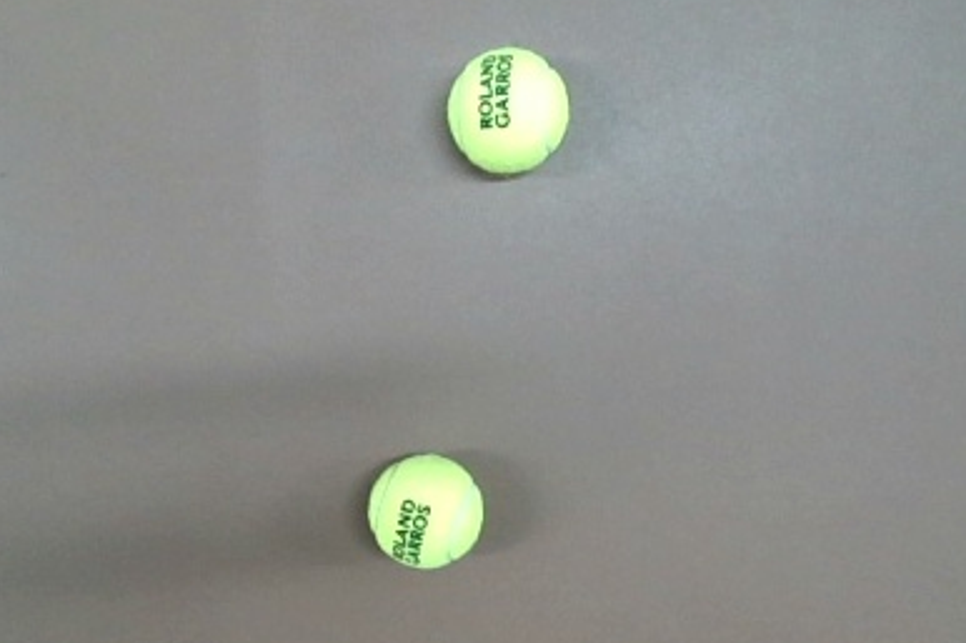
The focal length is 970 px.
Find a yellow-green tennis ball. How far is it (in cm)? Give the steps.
Position in the image: (506, 98)
Opposite edges: (464, 68), (549, 153)
Size in pixels = sqrt((549 - 464)^2 + (153 - 68)^2) = 120 px
Physical size: about 6.6 cm
Distance from the camera = focal length * physical size / size in pixels = 970 * 6.6 / 120 = 53.4 cm
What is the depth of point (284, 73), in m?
0.576
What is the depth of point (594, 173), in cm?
58.7
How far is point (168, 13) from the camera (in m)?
0.570
